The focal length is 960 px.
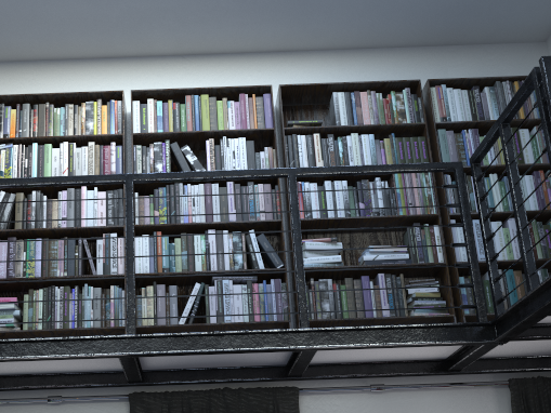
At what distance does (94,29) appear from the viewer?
5.74 meters

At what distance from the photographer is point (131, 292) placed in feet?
15.2

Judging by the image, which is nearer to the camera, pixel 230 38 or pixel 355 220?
pixel 355 220

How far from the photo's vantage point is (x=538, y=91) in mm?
4014

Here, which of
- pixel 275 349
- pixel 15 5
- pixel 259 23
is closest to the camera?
pixel 275 349

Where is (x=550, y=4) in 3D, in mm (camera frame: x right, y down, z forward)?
(1650, -1222, 5920)

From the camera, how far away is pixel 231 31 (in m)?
5.90

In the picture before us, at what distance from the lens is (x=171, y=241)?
5713 mm

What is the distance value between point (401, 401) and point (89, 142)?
2.33 metres

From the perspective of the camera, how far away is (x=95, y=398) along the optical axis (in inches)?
209

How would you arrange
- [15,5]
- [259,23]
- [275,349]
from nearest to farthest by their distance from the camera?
1. [275,349]
2. [15,5]
3. [259,23]

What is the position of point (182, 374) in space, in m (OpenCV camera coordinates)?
(-0.52, 0.94, 5.42)

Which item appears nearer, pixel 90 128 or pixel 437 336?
pixel 437 336

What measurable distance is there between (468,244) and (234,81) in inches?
78.2

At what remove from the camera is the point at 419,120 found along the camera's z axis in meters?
5.82

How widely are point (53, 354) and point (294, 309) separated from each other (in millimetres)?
1509

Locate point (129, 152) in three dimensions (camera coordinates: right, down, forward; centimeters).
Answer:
(-91, -33, 589)

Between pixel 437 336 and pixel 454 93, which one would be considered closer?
pixel 437 336

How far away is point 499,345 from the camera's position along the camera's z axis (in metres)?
5.24

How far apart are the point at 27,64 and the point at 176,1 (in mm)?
1183

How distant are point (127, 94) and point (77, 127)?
1.69 feet

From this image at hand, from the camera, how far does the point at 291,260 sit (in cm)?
554

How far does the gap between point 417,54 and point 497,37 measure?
1.68 ft
